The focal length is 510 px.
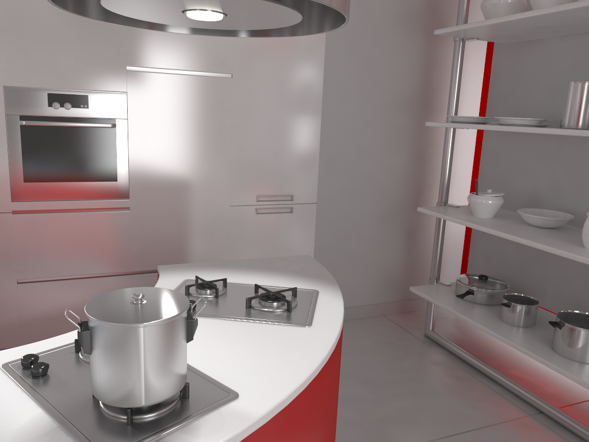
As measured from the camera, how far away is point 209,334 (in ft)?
4.31

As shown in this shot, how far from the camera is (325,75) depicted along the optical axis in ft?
10.7

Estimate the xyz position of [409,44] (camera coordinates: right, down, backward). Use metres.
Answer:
(0.78, -1.20, -3.45)

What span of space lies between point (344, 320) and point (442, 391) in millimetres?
1033

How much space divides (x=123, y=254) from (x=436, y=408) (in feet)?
6.34

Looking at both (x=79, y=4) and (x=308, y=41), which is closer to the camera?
(x=79, y=4)

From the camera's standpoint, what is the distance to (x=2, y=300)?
279cm

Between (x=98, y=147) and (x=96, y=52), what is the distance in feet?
1.64

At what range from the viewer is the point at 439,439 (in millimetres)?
2365

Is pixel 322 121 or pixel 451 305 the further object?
pixel 322 121

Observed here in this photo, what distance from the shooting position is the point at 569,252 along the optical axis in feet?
7.07

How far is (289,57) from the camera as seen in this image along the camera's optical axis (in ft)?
10.3

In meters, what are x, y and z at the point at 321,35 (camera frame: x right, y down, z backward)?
(0.17, -1.16, -3.19)

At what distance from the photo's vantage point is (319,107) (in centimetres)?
329

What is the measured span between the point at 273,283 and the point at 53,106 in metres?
1.73

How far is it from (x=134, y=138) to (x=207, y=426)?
2.25 metres

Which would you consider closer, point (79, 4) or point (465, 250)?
point (79, 4)

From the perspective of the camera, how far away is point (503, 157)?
10.5 ft

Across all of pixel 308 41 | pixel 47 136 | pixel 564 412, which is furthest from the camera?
pixel 308 41

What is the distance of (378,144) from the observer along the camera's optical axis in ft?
11.5

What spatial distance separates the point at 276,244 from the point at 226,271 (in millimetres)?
1548

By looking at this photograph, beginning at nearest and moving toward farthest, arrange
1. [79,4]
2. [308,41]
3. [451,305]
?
1. [79,4]
2. [451,305]
3. [308,41]

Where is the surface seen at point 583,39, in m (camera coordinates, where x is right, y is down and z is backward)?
(1.52, -0.95, -2.68)
